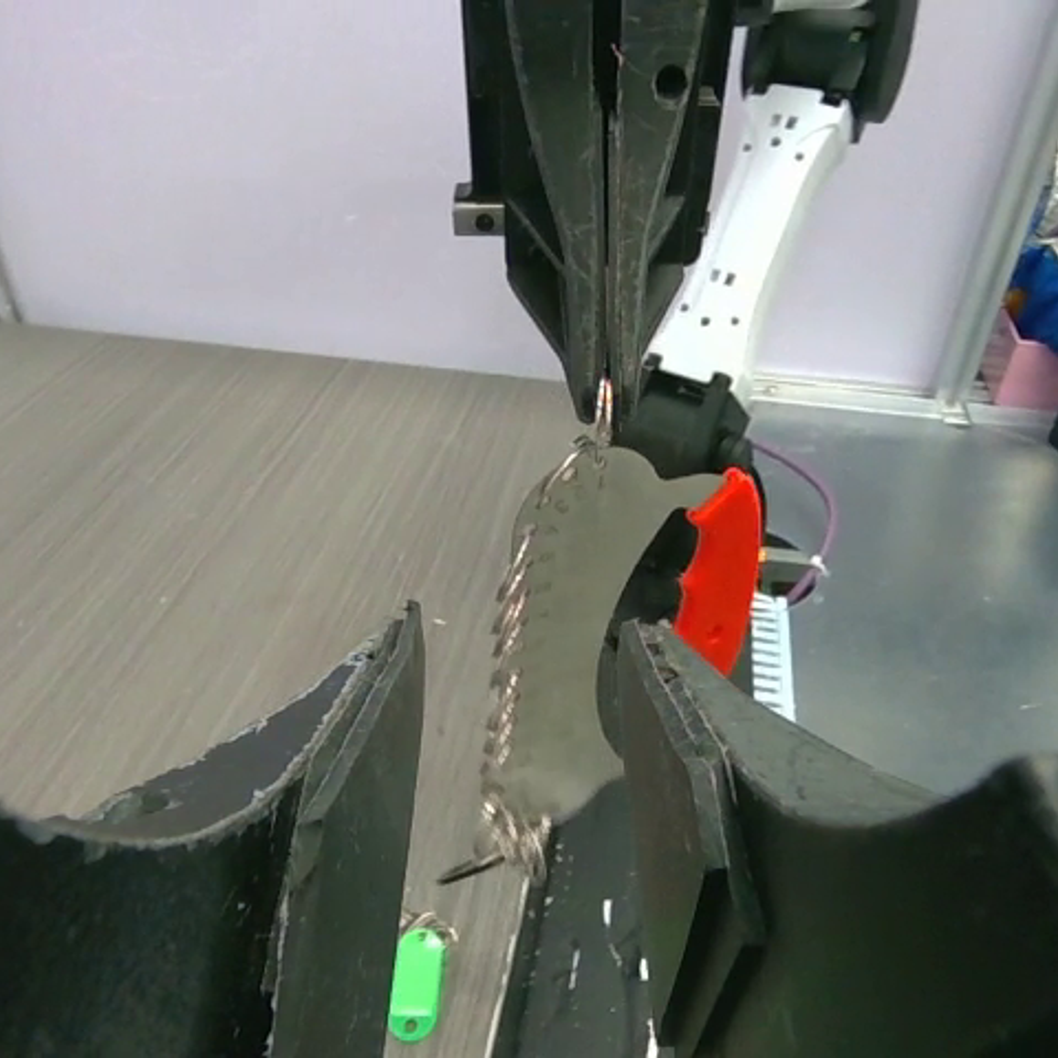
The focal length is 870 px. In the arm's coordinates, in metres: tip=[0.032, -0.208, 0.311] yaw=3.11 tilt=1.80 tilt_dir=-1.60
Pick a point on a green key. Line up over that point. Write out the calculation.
Green key: pixel (417, 986)
Where the gripper would land: below the picture
Gap right in the picture ≈ -0.048 m
Gap up in the picture ≈ 0.077 m
Picture right, in the arm's axes = (cos(yaw), sin(yaw)) = (cos(3.11), sin(3.11)) = (-1.000, 0.032)
Picture up, in the arm's axes = (-sin(yaw), cos(yaw)) = (-0.032, -1.000)
Move = gap right · picture right + gap up · picture up = -0.048 · (-1.000, 0.032) + 0.077 · (-0.032, -1.000) = (0.046, -0.079) m
Goal = tip + move = (0.032, -0.208) + (0.046, -0.079) = (0.078, -0.287) m
Length of the move = √(0.046² + (-0.079)²) = 0.091 m
Lined up already (within 0.02 m)? 0.091 ≥ 0.02, so no
